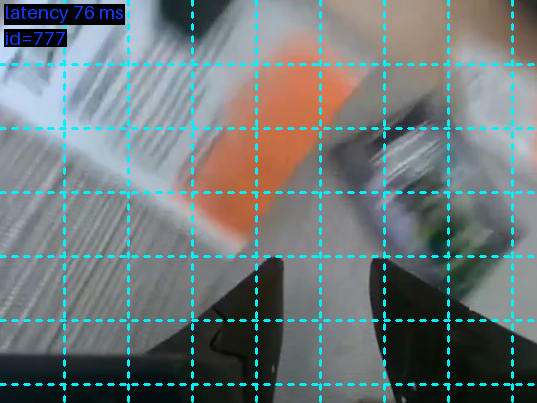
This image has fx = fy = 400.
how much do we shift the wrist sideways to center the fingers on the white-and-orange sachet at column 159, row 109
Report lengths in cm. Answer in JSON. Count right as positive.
{"right_cm": -4.9}
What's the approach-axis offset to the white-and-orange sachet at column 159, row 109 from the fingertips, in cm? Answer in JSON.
{"result_cm": 2.6}
